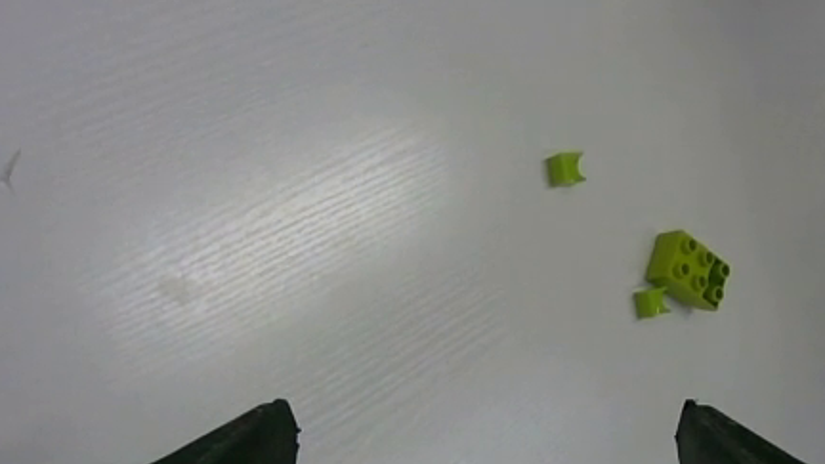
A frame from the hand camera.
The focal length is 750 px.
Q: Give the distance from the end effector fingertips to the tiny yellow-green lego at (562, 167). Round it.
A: 11 inches
